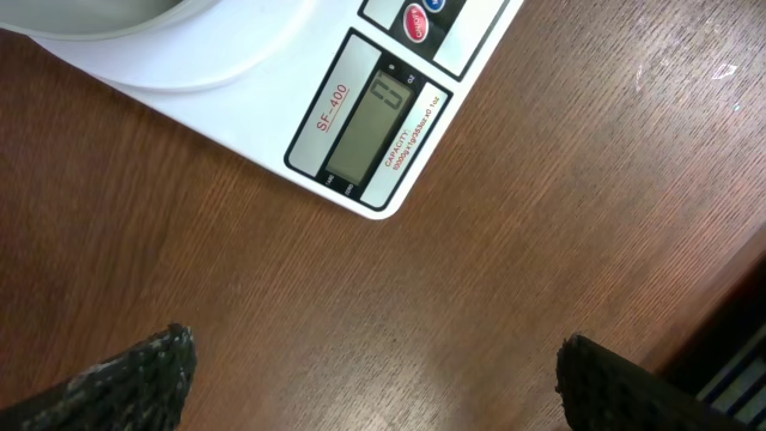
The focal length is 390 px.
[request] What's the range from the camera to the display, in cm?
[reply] ~18.0 cm
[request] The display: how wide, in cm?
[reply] ~1.8 cm
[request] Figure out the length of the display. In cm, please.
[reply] ~5.1 cm
